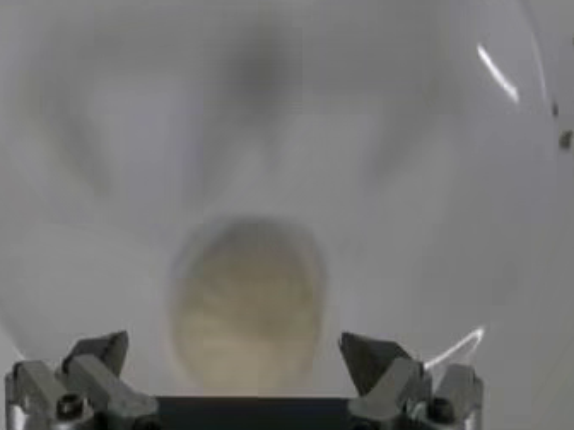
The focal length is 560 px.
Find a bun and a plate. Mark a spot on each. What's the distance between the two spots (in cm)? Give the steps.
Bun: at (246, 304), depth ≈ 31.6 cm
Plate: at (84, 118), depth ≈ 29.3 cm
Gap across the image ≈ 13.3 cm
Depth gap = 31.6 - 29.3 = 2.3 cm
Total distance = √(gap across the image² + depth gap²) = √(13.3² + 2.3²) = 13.5 cm
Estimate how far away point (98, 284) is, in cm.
30.5
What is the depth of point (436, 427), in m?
0.15
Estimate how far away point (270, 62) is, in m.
0.30
